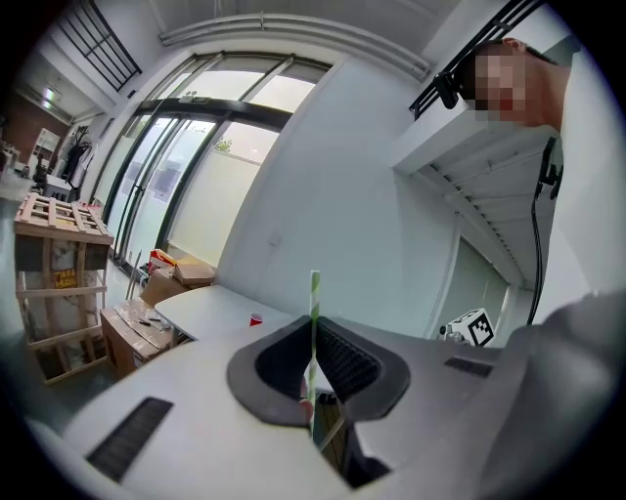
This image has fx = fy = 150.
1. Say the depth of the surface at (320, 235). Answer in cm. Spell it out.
One hundred twenty-one centimetres
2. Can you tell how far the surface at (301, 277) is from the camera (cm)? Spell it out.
One hundred eighteen centimetres
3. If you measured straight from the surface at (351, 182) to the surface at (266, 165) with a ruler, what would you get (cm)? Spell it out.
Seventy-eight centimetres
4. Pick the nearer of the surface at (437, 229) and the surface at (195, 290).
The surface at (195, 290)
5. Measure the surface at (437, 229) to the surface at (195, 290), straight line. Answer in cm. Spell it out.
Two hundred thirty-seven centimetres
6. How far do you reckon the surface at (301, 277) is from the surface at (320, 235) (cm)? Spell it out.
Thirty-eight centimetres
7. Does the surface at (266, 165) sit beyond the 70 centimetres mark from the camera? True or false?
True
